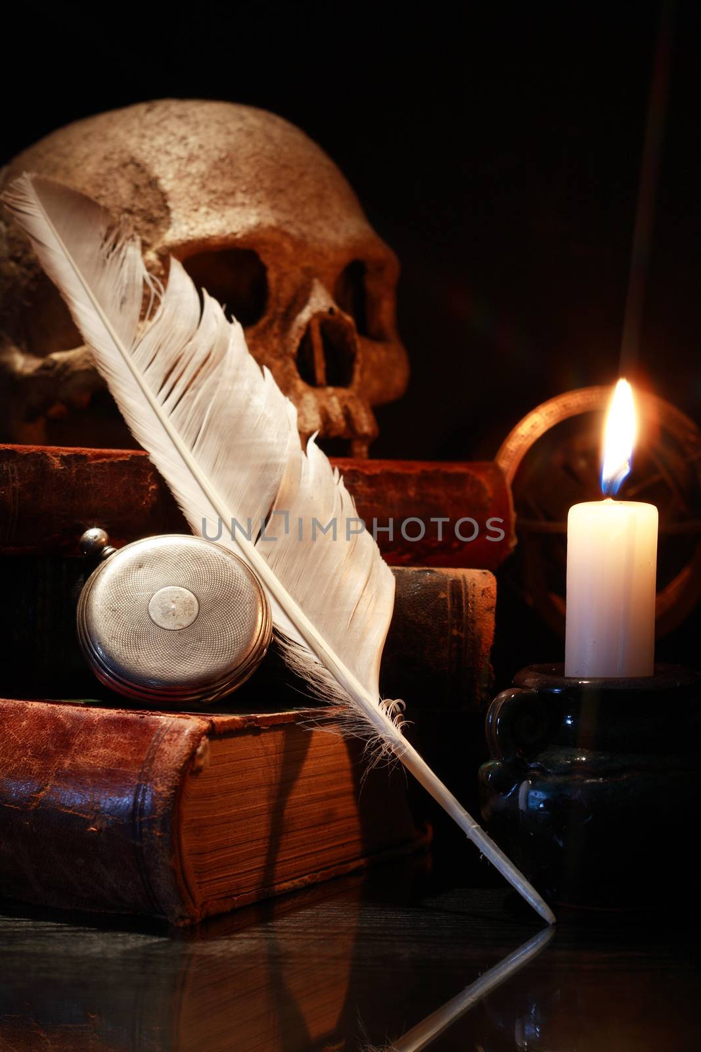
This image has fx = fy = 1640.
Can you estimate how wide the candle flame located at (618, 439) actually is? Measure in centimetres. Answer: Close to 0.8 cm.
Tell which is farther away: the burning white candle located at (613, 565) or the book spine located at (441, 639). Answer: I think the book spine.
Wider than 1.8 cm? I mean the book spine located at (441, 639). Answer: yes
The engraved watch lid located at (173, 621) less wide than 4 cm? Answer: no
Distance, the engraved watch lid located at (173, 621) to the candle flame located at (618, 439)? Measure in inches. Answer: ~4.9 in
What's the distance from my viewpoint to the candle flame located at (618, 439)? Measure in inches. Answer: Its depth is about 16.9 in.
